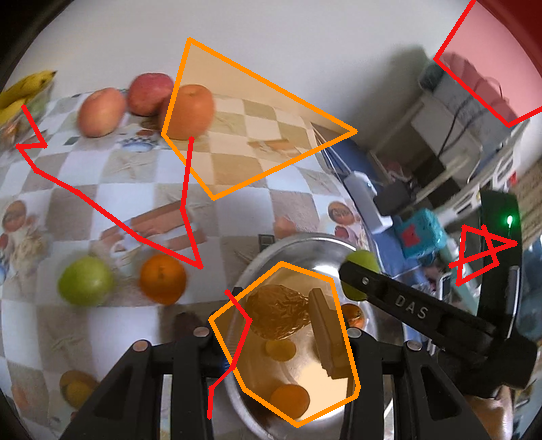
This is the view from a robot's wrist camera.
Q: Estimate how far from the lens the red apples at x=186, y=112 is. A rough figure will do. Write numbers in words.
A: Two hundred millimetres
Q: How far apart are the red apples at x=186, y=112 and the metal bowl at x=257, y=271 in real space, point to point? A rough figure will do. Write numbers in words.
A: Two hundred two millimetres
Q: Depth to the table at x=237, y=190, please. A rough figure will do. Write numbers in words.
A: Two hundred twenty-eight millimetres
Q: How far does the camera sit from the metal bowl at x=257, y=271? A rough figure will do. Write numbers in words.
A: One hundred seventy-one millimetres
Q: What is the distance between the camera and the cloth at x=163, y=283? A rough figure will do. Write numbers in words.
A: One hundred thirty-one millimetres
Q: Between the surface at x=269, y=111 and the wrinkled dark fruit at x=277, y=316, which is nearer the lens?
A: The wrinkled dark fruit at x=277, y=316
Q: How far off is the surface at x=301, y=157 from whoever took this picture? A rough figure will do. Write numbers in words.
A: Three hundred thirty-nine millimetres
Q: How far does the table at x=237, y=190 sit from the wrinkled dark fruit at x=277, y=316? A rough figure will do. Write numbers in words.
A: One hundred sixty-two millimetres
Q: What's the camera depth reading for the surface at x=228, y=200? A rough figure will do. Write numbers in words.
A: Two hundred seventeen millimetres
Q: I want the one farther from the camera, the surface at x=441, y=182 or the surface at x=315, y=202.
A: The surface at x=441, y=182
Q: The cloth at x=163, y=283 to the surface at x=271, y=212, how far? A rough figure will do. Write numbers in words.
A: One hundred forty-five millimetres
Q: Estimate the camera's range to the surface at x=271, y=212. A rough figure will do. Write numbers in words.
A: Two hundred thirty-eight millimetres
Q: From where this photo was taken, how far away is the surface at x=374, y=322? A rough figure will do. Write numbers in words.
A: Two hundred thirty-six millimetres
